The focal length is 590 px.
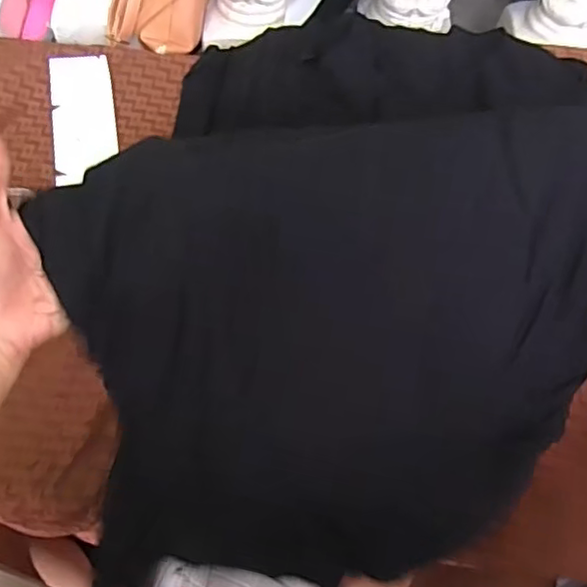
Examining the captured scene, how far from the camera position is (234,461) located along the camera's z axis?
0.408 metres

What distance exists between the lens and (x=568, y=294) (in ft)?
1.250

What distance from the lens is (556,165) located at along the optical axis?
0.339m

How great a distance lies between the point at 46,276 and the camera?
1.190ft

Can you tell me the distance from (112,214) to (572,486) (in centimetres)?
46.8

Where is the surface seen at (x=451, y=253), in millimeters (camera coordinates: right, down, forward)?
(97, -25, 382)

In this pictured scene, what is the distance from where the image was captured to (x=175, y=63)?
72.0 cm

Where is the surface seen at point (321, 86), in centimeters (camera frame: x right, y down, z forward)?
(3.0, -24.3, 69.7)

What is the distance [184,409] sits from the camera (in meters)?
0.410

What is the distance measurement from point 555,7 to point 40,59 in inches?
25.21

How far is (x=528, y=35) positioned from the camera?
2.655 ft

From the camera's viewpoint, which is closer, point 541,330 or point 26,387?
point 541,330

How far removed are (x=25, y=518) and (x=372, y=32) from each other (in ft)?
2.116

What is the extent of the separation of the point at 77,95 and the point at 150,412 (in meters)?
0.450

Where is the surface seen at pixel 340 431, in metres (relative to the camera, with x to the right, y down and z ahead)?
(0.031, 0.098, 0.418)

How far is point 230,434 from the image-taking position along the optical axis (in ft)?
1.347

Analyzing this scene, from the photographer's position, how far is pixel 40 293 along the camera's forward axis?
36.0 centimetres

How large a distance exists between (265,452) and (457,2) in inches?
43.15

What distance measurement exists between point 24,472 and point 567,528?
481 mm

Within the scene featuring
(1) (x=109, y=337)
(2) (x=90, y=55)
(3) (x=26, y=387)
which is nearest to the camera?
(1) (x=109, y=337)

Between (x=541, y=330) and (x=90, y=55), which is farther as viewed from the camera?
(x=90, y=55)

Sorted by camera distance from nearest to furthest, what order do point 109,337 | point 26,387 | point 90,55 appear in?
point 109,337
point 26,387
point 90,55
